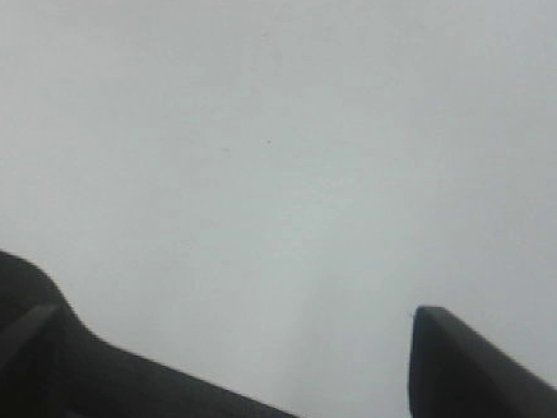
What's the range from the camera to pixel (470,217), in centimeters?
Approximately 34.5 centimeters
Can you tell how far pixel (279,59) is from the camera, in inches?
Approximately 14.0 inches
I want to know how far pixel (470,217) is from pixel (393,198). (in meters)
Approximately 0.042 meters
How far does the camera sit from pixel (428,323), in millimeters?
Approximately 118 millimeters
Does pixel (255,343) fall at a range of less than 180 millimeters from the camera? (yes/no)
No
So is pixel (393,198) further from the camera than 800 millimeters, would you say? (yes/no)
No
